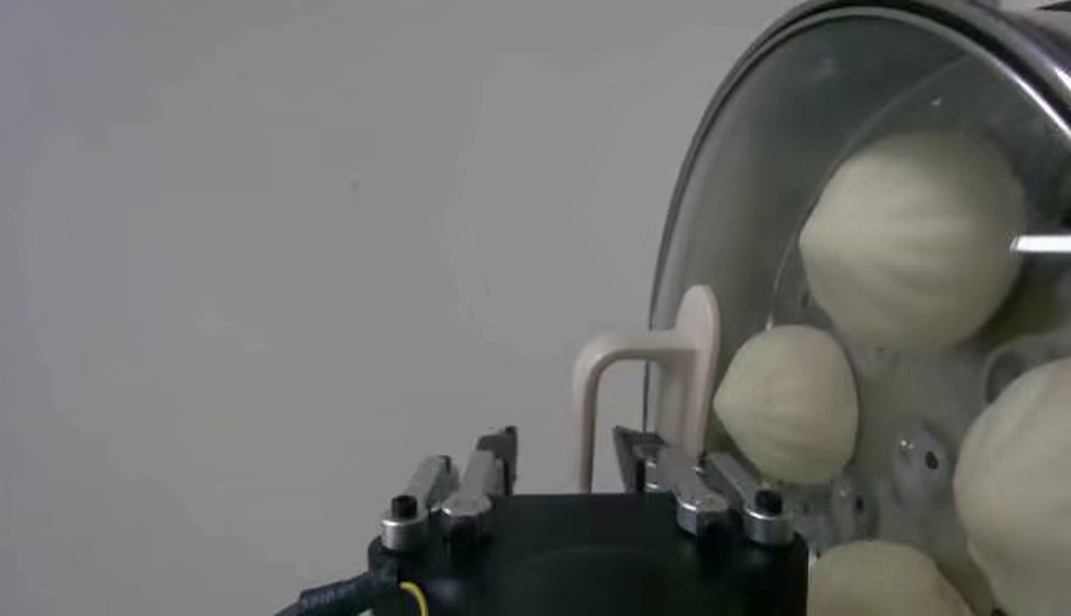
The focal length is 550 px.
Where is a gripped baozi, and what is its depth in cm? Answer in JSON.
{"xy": [916, 221], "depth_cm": 17.1}
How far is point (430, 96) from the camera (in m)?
0.50
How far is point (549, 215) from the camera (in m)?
0.51
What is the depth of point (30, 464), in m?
0.54
